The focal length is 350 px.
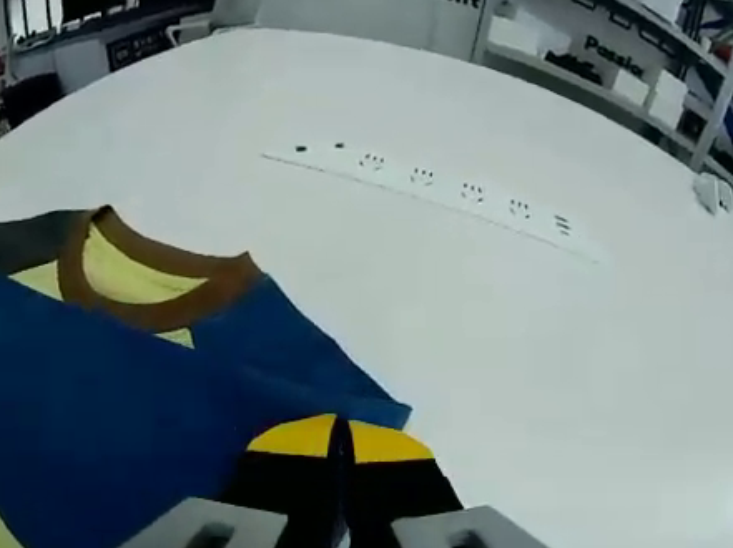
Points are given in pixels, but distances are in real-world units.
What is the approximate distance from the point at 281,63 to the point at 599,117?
0.68m

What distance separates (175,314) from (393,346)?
0.11 metres

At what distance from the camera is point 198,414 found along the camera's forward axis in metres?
0.12

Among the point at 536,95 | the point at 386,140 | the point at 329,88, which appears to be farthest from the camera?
the point at 536,95

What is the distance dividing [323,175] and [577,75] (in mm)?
1959

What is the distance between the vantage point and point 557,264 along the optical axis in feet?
0.74

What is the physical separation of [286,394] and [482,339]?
0.338ft

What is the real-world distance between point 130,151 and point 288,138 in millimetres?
150

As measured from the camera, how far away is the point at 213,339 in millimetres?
146

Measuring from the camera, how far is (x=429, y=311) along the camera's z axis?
182 mm

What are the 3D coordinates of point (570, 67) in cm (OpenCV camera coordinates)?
(115.8, -110.4, 143.3)

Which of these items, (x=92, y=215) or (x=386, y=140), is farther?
(x=386, y=140)

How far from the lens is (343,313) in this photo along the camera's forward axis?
17.3cm

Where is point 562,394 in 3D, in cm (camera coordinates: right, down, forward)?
(10.5, 6.4, 15.7)

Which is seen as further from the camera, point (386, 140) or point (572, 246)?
point (386, 140)

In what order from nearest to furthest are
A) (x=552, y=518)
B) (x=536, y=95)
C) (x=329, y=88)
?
(x=552, y=518) < (x=329, y=88) < (x=536, y=95)

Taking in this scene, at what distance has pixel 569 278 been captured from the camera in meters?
0.22

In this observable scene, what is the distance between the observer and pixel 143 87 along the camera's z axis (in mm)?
370

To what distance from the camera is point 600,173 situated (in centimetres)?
36.4

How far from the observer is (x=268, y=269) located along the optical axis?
0.18 meters

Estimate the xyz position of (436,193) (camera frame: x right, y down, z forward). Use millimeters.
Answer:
(54, -61, 259)

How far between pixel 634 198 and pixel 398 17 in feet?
2.35
